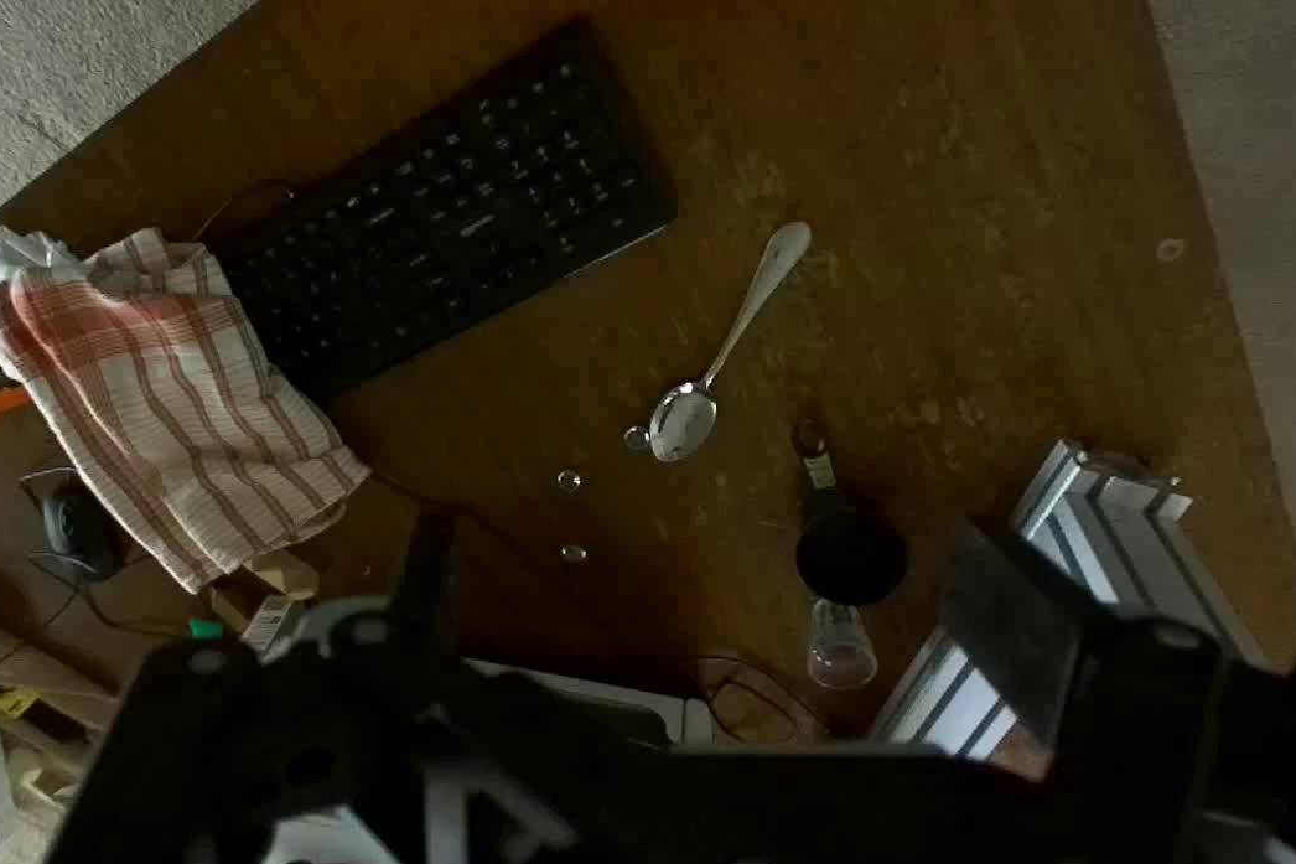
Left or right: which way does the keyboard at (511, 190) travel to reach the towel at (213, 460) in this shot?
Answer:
left
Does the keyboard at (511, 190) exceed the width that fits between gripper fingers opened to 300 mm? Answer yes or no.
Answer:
No
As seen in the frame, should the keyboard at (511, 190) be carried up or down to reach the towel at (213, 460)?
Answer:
down
